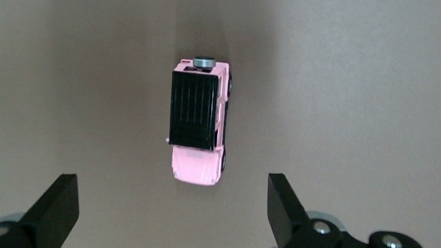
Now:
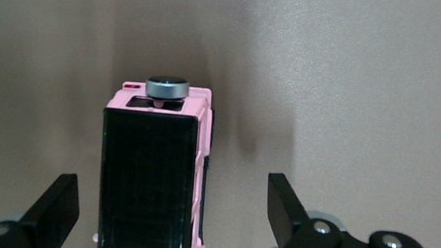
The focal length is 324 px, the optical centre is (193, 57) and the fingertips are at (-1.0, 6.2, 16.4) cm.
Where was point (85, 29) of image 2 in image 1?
[161, 29]
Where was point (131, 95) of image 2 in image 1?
[185, 65]
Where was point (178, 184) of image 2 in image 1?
[208, 108]
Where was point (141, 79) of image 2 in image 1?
[190, 57]
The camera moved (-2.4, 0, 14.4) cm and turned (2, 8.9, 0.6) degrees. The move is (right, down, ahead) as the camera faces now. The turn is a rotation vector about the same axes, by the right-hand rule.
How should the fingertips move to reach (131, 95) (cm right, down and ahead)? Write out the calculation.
Match in image 1: (185, 65)
Lens distortion: small
Corrected for the turn = (185, 65) rotated by (-2, -8.9, -0.6) degrees = (134, 77)
Disparity in y = 77 - 95 = -18 px
Pixels from centre = 77 - 57 = 20 px
Depth = (focal length * move down - pixels from centre * move ahead) / disparity = (324 * 0 - 20 * 14.4) / (-18) = (0 - 288) / (-18) = -288 / (-18) = 16.0 cm
Right of the camera = (x - centre x) * depth / focal length = (131 - 193) * 16.0 / 324 = -3.1 cm
Down from the camera = (y - centre y) * depth / focal length = (95 - 57) * 16.0 / 324 = 1.9 cm
Offset = (right, down, depth) - fingertips = (-3.1, 1.9, 16.0) - (-1.0, 6.2, 16.4) = (-2.1, -4.3, -0.4) cm
Would closing now pinch that exact spot? no
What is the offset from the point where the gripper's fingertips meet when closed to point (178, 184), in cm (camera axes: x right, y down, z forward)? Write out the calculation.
Match in image 1: (208, 108)
Lens distortion: small
Corrected for the turn = (208, 108) rotated by (-2, -8.9, -0.6) degrees = (158, 120)
Disparity in y = 120 - 184 = -64 px
Pixels from centre = 120 - 57 = 63 px
Depth = (focal length * move down - pixels from centre * move ahead) / disparity = (324 * 0 - 63 * 14.4) / (-64) = (0 - 907.2) / (-64) = -907.2 / (-64) = 14.2 cm
Right of the camera = (x - centre x) * depth / focal length = (178 - 193) * 14.2 / 324 = -0.7 cm
Down from the camera = (y - centre y) * depth / focal length = (184 - 57) * 14.2 / 324 = 5.6 cm
Offset = (right, down, depth) - fingertips = (-0.7, 5.6, 14.2) - (-1.0, 6.2, 16.4) = (0.3, -0.6, -2.2) cm
Would closing now pinch that exact spot? yes
